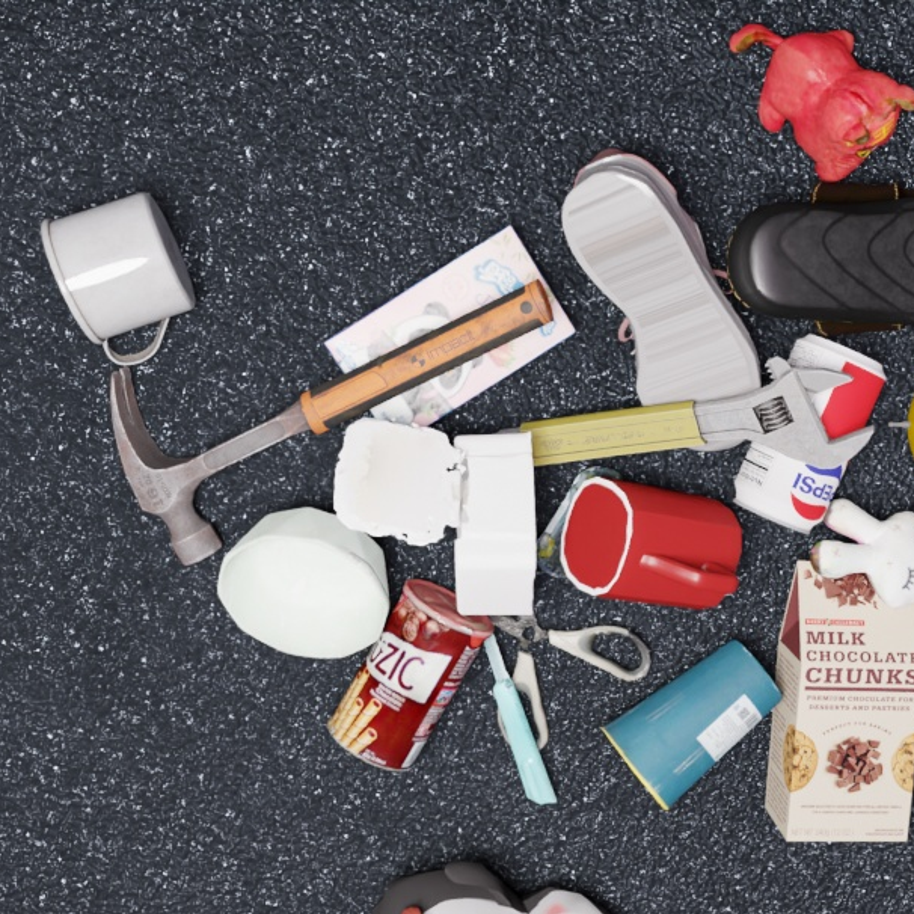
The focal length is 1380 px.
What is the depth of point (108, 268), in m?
0.879
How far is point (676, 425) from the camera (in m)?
0.962
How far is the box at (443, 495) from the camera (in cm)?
92.4
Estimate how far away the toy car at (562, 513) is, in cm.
101.0
